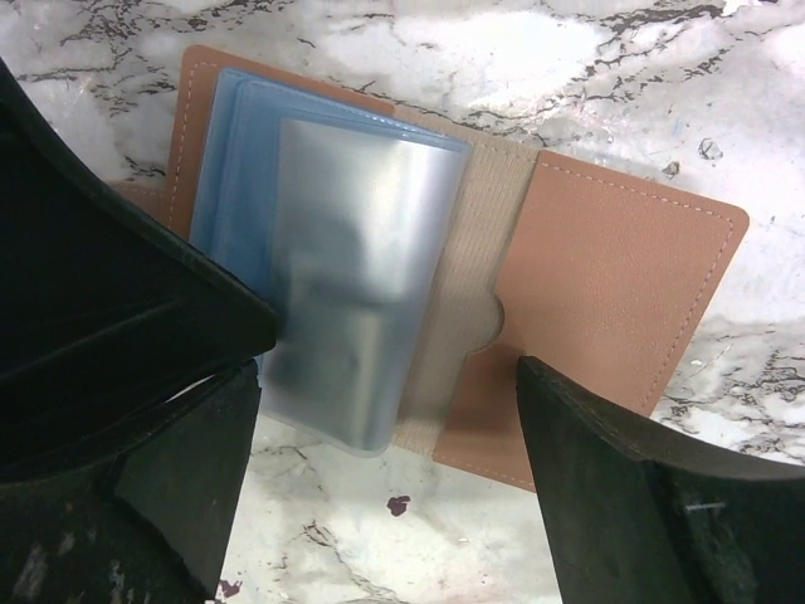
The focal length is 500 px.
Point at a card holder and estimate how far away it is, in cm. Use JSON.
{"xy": [325, 198], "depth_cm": 13.1}
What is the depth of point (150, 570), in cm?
8.5
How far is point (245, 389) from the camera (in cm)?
13.5
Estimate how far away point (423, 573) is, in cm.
19.1
